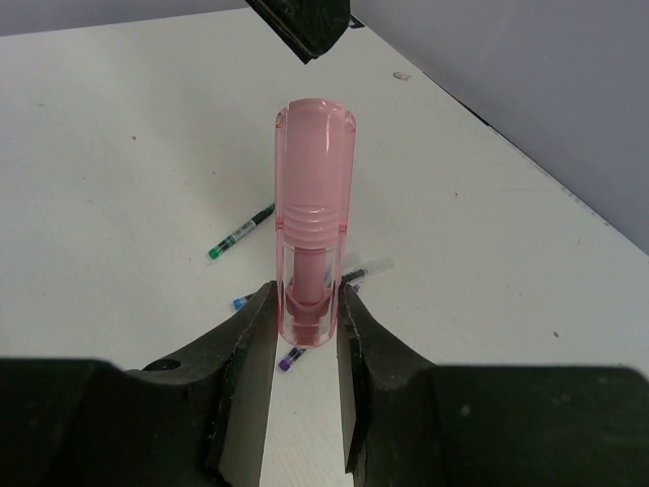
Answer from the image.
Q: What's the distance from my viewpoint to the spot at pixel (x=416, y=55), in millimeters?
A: ~728 millimeters
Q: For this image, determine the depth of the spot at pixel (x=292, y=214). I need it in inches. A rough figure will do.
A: ~5 inches
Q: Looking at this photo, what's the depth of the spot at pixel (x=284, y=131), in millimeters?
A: ~131 millimeters
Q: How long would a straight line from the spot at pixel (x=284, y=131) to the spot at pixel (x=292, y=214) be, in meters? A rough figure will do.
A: ~0.03 meters
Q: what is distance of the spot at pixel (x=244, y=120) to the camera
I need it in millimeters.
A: ~523 millimeters
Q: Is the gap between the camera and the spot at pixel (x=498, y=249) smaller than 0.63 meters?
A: Yes
